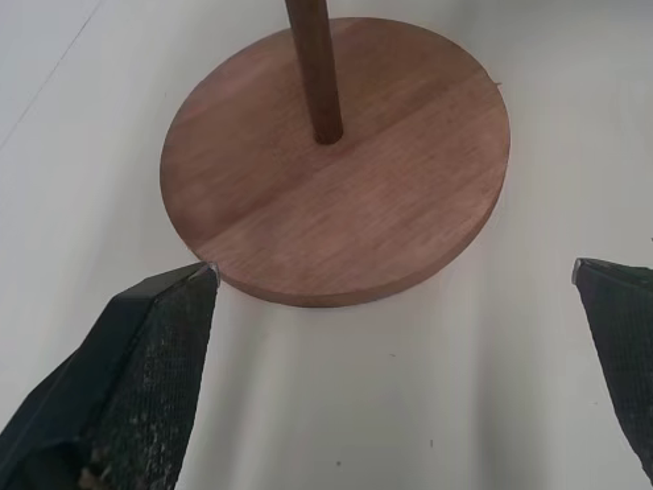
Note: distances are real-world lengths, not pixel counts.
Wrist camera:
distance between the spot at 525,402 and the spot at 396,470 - 4.4 centimetres
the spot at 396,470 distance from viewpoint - 15.5 centimetres
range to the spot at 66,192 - 23.7 centimetres
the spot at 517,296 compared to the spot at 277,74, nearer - the spot at 517,296
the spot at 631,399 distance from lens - 8.2 centimetres
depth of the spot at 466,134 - 19.9 centimetres
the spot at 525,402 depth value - 15.7 centimetres
